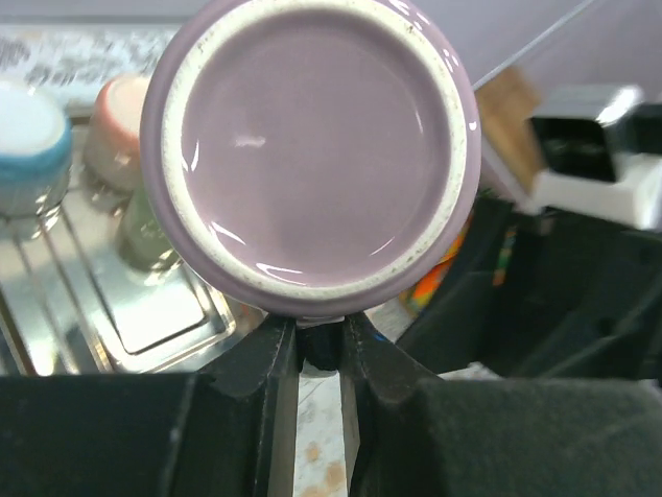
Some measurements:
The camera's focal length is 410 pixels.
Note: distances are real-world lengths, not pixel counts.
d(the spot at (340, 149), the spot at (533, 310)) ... 165 mm
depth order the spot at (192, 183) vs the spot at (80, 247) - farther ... the spot at (80, 247)
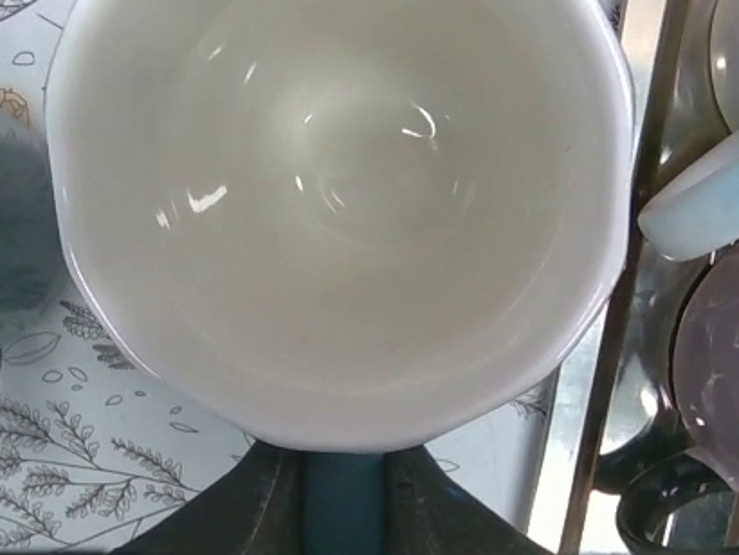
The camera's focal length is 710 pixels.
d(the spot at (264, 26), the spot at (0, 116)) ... 125 mm
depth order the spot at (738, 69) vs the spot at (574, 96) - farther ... the spot at (738, 69)
